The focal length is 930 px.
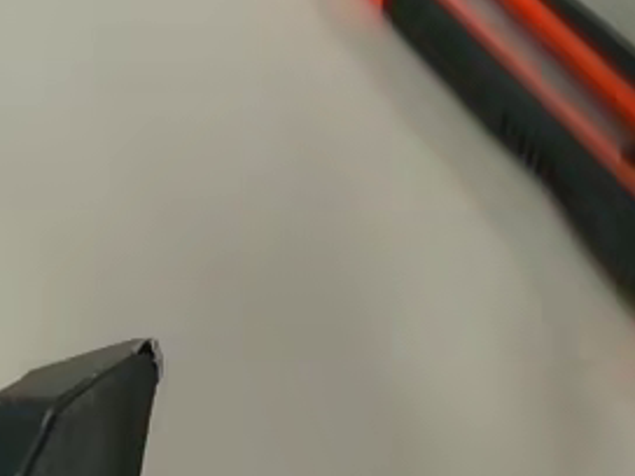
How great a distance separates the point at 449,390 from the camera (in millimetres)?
171

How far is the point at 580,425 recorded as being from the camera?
0.553 ft

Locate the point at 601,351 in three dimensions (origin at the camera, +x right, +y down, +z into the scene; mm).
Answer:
(55, 22, 174)

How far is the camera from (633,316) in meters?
0.18

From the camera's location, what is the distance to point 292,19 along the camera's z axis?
0.672ft

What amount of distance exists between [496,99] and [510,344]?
0.165 feet

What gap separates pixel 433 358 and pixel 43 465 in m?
0.11

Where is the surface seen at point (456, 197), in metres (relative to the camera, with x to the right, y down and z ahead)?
(0.028, -0.008, 0.187)

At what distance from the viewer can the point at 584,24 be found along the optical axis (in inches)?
7.56

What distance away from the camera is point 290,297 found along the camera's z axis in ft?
0.58

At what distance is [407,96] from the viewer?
197 mm

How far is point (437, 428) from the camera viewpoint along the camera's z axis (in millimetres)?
168

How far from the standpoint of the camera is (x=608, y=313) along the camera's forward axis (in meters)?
0.18

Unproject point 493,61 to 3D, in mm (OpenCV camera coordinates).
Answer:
(36, -36, 189)
